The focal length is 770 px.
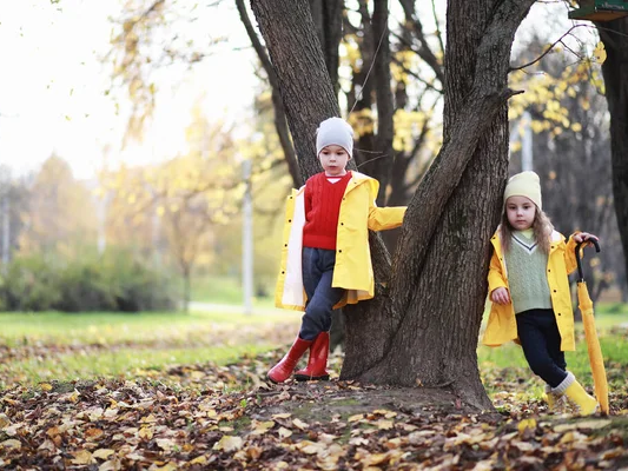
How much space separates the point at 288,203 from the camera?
5.29 meters

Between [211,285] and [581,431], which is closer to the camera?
[581,431]

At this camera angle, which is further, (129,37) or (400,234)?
(129,37)

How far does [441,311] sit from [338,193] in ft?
3.38

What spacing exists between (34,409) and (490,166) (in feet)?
11.3

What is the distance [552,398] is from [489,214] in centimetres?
128

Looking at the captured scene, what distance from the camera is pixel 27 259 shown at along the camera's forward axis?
73.8 ft

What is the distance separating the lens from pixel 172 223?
25.9 metres

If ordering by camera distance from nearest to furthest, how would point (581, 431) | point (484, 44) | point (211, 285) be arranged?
point (581, 431)
point (484, 44)
point (211, 285)

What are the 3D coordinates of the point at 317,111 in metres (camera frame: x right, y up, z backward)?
(0.02, 0.89, -5.47)

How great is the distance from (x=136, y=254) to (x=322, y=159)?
20.2 m

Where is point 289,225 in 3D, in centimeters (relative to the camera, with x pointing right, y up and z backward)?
(-17, 7, -531)

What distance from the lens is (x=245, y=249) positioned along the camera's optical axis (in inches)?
972

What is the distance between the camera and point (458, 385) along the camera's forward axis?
497 cm

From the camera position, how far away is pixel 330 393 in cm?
482

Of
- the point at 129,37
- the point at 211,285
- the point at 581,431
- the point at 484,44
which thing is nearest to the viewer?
the point at 581,431

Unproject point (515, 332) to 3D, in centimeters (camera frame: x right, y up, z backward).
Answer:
(132, -64, -507)

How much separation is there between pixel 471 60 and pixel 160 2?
686 cm

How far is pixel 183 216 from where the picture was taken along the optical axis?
26.2m

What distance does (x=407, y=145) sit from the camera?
13944 millimetres

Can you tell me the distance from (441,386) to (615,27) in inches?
200

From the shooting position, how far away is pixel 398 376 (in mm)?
5063
